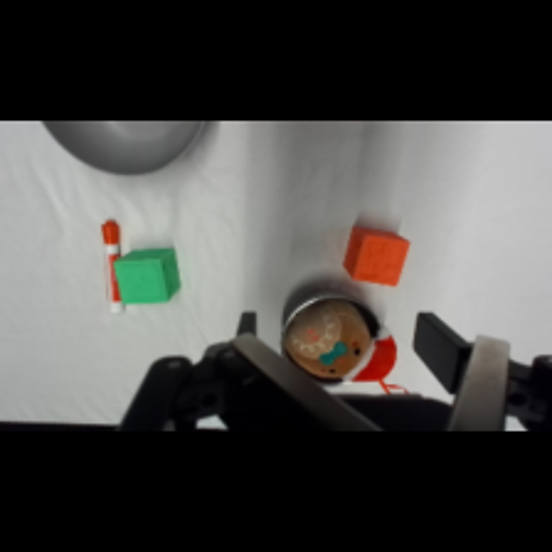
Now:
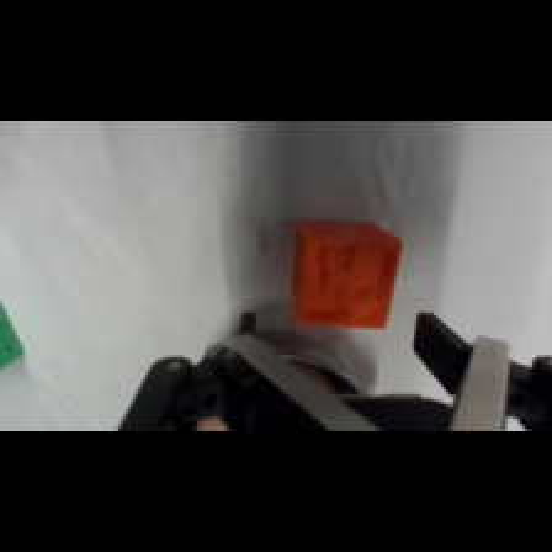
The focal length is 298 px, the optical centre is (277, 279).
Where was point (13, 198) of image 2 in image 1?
[201, 198]
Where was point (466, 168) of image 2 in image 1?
[444, 210]
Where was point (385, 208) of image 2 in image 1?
[399, 226]
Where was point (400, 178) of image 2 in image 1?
[409, 211]
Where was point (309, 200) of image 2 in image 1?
[359, 217]
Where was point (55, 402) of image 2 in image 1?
[190, 320]
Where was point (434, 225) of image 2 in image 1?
[425, 238]
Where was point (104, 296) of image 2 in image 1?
[236, 258]
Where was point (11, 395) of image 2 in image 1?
[165, 312]
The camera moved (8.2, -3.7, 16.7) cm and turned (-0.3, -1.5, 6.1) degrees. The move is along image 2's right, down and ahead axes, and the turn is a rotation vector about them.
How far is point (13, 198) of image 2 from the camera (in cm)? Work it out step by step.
Same point in image 1: (201, 198)
Lens distortion: small
With the camera's turn undone = (201, 198) rotated by (0.3, 1.5, -6.1) degrees = (201, 205)
Shift in x = 201 - 13 = 188 px
Pixels from centre = 201 - 277 = -76 px
Depth = (focal length · move right - pixels from centre · move ahead) / shift = (298 · 8.2 - (-76) · 16.7) / 188 = (2443.6 - (-1269.2)) / 188 = 3712.8 / 188 = 19.7 cm
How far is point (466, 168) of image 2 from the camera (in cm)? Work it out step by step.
Same point in image 1: (444, 210)
Lens distortion: small
With the camera's turn undone = (444, 210) rotated by (0.3, 1.5, -6.1) degrees = (446, 189)
Shift in y = 189 - 168 = 21 px
Pixels from centre = 189 - 279 = -90 px
Depth = (focal length · move down - pixels from centre · move ahead) / shift = (298 · (-3.7) - (-90) · 16.7) / 21 = (-1102.6 - (-1503)) / 21 = 400.4 / 21 = 19.1 cm
